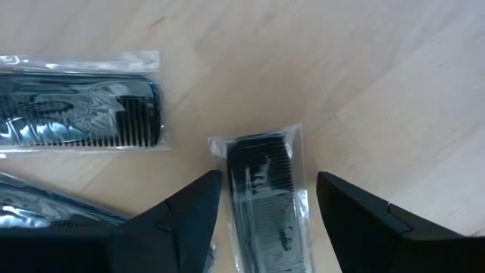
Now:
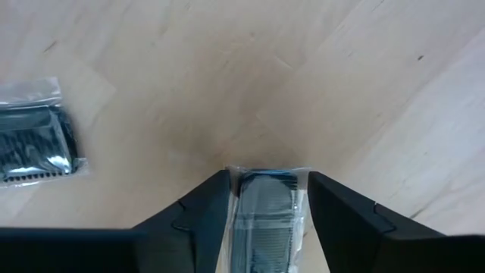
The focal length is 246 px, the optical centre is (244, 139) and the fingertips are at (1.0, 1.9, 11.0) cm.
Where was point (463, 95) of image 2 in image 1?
out of view
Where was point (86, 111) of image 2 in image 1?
[177, 88]
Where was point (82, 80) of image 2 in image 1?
[181, 57]
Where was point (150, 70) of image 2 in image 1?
[245, 56]
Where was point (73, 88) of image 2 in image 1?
[171, 64]
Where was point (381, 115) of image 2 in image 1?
[457, 130]
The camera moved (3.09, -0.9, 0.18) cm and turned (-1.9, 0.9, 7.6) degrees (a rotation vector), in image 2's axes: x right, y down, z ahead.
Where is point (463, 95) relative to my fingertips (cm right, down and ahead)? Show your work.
Same point in image 1: out of view, so can't triangulate
Depth ≈ 11.0 cm
Right of the camera = (x − centre x) × depth / focal length = (463 − 244) × 11.0 / 246 = 9.8 cm
Down from the camera = (y − centre y) × depth / focal length = (95 − 139) × 11.0 / 246 = -2.0 cm
From the fingertips = (right, down, depth) − fingertips = (9.8, -2.0, 11.0) − (1.0, 1.9, 11.0) = (8.8, -3.9, 0.0) cm
If I closed now, would that point be between the fingertips? no
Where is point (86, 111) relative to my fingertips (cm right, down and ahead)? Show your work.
Same point in image 1: (177, 88)
Lens distortion: small
Without the rotation = (177, 88) rotated by (1.9, -0.9, -7.6) degrees = (166, 89)
Disparity in x = 166 − 86 = 80 px
Pixels from centre = 166 − 244 = -78 px
Depth = (focal length × move right − pixels from centre × move ahead) / disparity = (246 × 3.09 − (-78) × 0.18) / 80 = (760.14 − (-14.04)) / 80 = 774.18 / 80 = 9.7 cm
Right of the camera = (x − centre x) × depth / focal length = (86 − 244) × 9.7 / 246 = -6.2 cm
Down from the camera = (y − centre y) × depth / focal length = (111 − 139) × 9.7 / 246 = -1.1 cm
From the fingertips = (right, down, depth) − fingertips = (-6.2, -1.1, 9.7) − (1.0, 1.9, 11.0) = (-7.2, -3.0, -1.3) cm
If I closed now, would that point be between the fingertips? no
